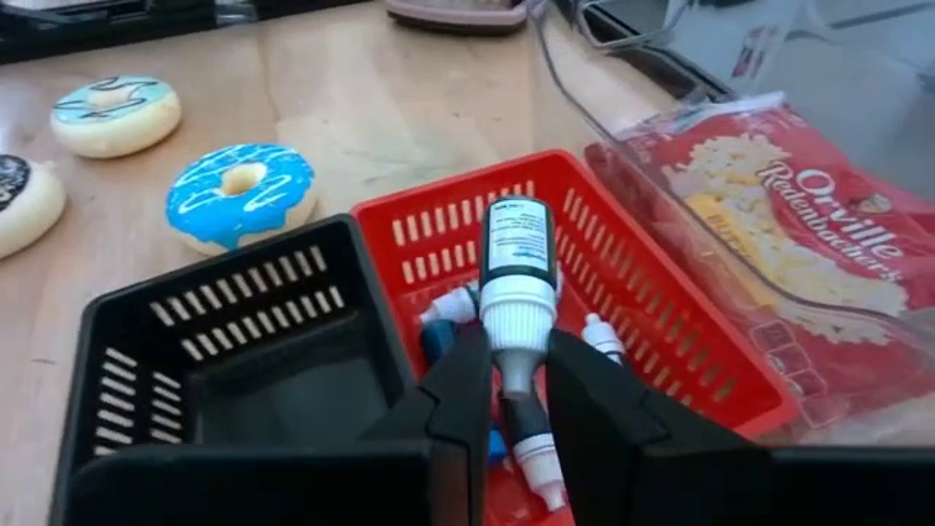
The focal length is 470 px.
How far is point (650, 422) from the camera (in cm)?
6.3
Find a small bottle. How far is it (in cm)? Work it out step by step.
Pixel: (517, 231)
Edge pixels: (481, 296), (555, 296)
Apparent size = 555 - 481 = 74 px
Real size ≈ 1.8 cm
Distance from the camera = focal length * real size / apparent size = 470 * 1.8 / 74 = 11.4 cm
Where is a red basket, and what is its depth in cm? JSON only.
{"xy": [693, 358], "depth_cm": 18.1}
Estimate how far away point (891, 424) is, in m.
0.174
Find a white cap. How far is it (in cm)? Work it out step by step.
Pixel: (595, 328)
Edge pixels: (586, 324), (624, 351)
Apparent size = sqrt((624 - 586)^2 + (351 - 324)^2) = 47 px
Real size ≈ 2.1 cm
Distance from the camera = focal length * real size / apparent size = 470 * 2.1 / 47 = 21.0 cm
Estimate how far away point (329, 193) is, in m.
0.309
